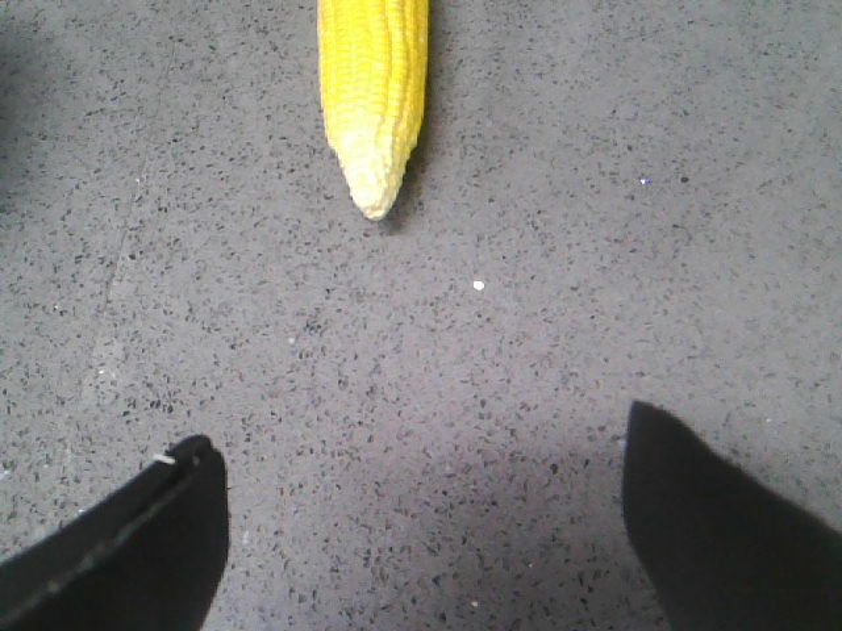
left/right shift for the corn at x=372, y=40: Left 2.2 cm.
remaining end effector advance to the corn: 18.5 cm.
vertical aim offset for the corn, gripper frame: Up 7.7 cm.
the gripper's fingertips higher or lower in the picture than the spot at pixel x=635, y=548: Higher.
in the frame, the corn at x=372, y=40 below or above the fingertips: Above.
